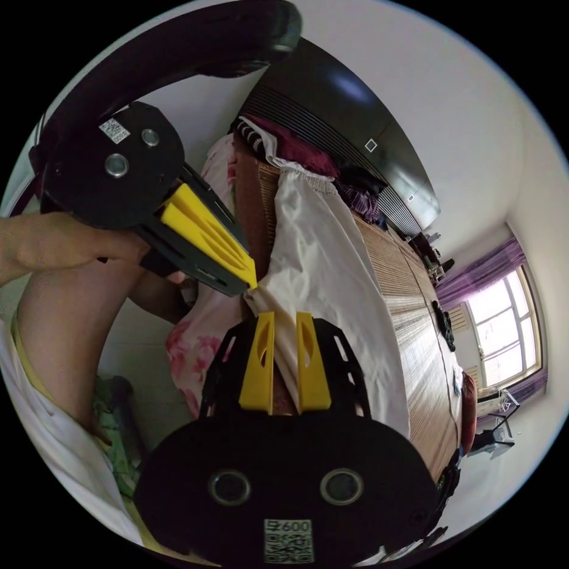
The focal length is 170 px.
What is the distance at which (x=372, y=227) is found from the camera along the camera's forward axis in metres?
1.46

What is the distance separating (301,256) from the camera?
54.5 cm

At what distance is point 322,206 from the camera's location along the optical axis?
0.76 m

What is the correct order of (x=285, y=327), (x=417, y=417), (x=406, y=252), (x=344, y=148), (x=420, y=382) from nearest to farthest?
(x=285, y=327)
(x=417, y=417)
(x=420, y=382)
(x=344, y=148)
(x=406, y=252)

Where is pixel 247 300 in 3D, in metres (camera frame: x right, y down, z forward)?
(-0.088, 0.038, 0.405)

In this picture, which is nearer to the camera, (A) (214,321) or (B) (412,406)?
(A) (214,321)

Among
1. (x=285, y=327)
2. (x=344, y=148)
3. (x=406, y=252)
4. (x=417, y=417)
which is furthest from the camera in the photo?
(x=406, y=252)

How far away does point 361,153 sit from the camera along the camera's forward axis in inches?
62.62

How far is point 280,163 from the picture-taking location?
85.9cm

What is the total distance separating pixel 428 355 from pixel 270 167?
5.733ft

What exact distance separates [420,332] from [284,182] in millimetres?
1418

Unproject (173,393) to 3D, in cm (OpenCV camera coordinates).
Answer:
(-83.1, 79.3, 96.6)

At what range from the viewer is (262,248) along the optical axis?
1.715ft

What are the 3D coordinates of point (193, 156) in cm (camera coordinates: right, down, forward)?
(-97.4, -139.0, 141.3)

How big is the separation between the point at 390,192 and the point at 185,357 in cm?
305.8

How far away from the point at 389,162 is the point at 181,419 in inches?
136.15

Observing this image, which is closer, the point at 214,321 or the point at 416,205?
the point at 214,321

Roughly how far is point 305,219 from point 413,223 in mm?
3576

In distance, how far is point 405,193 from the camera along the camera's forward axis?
7.242 ft

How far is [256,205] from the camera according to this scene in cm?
62.1

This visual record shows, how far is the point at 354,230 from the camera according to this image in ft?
2.72

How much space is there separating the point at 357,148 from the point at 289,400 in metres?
2.33
